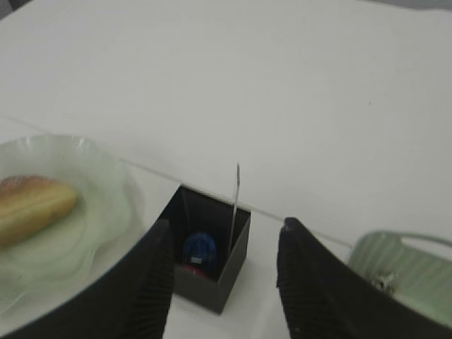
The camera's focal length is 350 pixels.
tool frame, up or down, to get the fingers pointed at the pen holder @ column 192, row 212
down

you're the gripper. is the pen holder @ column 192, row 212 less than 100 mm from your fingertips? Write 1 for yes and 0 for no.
0

